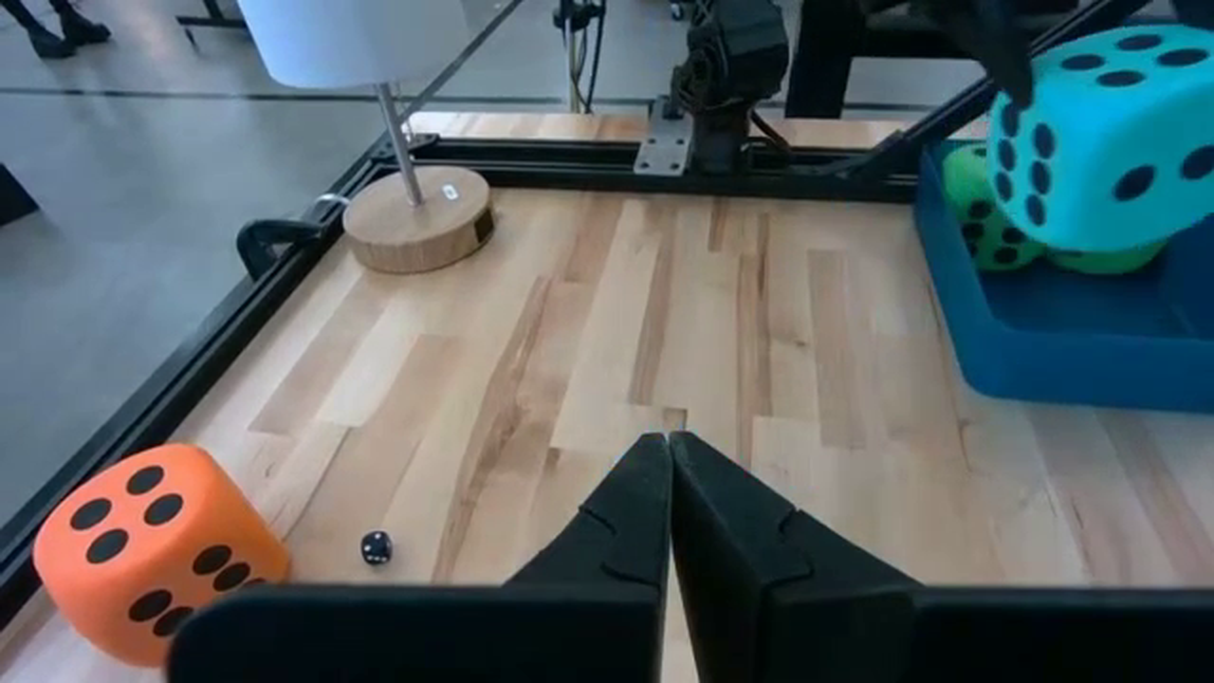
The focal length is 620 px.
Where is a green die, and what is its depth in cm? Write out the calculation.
Position in the image: (1000, 247)
Endpoints: (949, 154), (1016, 268)
Apparent size = sqrt((1016 - 949)**2 + (268 - 154)**2) = 132 px
Actual size ~ 10.7 cm
Distance from the camera = focal length * actual size / apparent size = 620 * 10.7 / 132 = 50.3 cm
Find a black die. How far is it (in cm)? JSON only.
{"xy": [376, 543], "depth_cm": 35.1}
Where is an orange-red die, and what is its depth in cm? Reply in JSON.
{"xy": [158, 539], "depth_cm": 28.4}
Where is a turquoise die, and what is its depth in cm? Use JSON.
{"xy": [1103, 154], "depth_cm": 26.4}
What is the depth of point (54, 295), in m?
2.168
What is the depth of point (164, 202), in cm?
259.2
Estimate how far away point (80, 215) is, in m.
2.549
